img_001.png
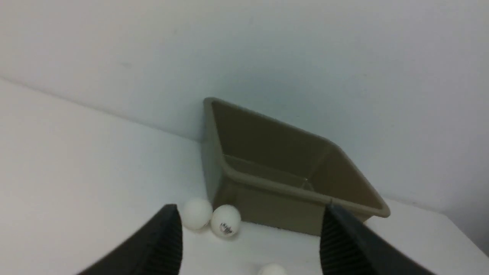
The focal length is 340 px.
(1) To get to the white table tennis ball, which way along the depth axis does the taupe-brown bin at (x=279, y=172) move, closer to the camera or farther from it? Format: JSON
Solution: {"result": "closer"}
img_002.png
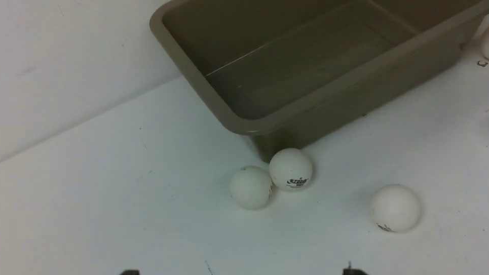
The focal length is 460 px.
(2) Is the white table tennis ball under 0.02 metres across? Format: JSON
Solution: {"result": false}
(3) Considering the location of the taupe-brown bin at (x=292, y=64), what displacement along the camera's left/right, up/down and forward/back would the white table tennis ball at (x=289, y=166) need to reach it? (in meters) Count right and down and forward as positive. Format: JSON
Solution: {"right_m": 0.020, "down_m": -0.125, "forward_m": 0.134}
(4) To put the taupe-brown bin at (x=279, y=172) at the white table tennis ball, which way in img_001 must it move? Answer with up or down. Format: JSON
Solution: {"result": "down"}
